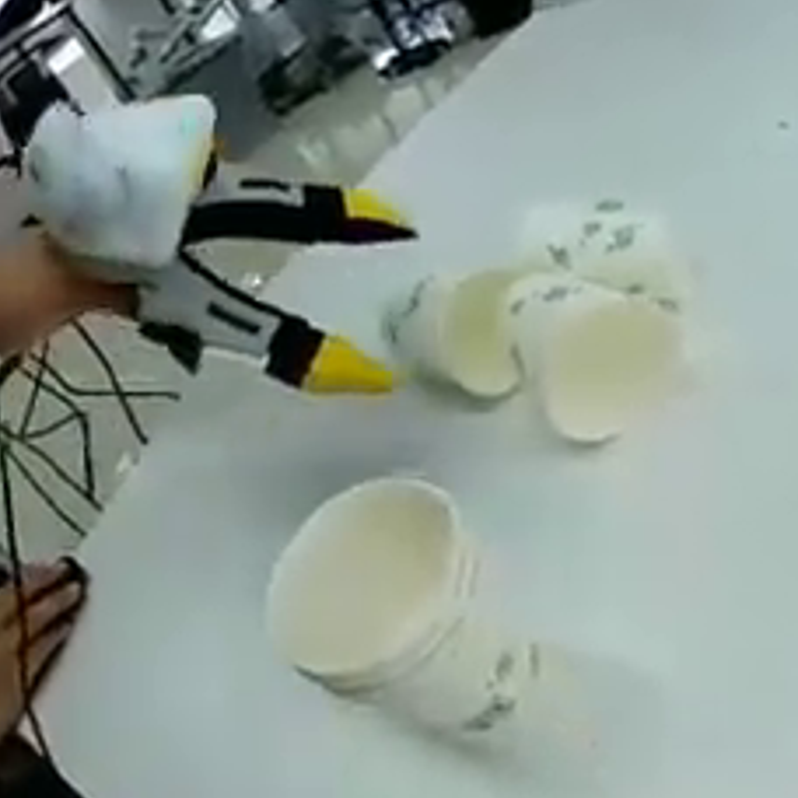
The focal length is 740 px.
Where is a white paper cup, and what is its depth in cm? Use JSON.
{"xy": [376, 586], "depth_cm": 23.7}
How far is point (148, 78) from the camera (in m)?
4.12
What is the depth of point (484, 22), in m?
3.63
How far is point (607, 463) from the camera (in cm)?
35.8
